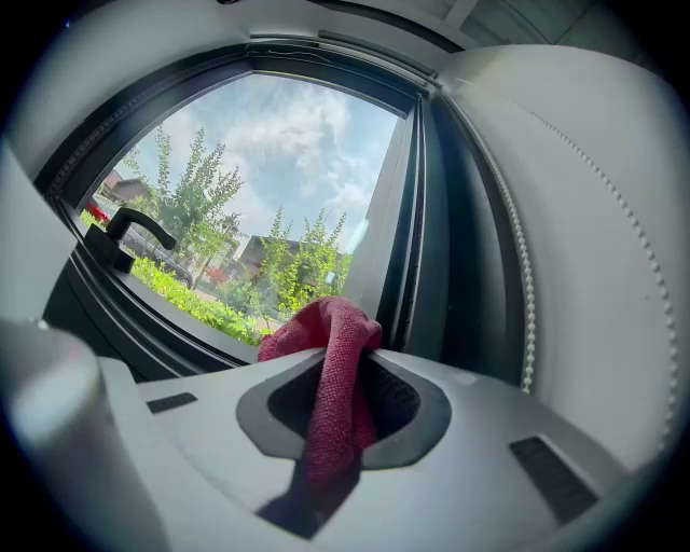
1. Find the depth of the spot at pixel 422,368. (Unit: centimeters)
7.1
2. Tell me the distance from the camera to the spot at pixel 465,265. (Unit: centimeters)
11.5
3. How far does the camera sit from the spot at pixel 460,378, in centimeters?
5.7
4. How far back from the spot at pixel 445,388 is the spot at pixel 465,283 along the optical axis, in centimeters?
5.7
5. Any idea how far the spot at pixel 465,265 is from the spot at pixel 465,283, in centimeters?
1.5
6. Does the spot at pixel 307,396 appear closer to the camera than the spot at pixel 461,261 in this picture?
Yep.
7. Estimate how far the spot at pixel 461,261 lies from the spot at pixel 307,396 in the physical scene. (Unit: centimeters)
14.4
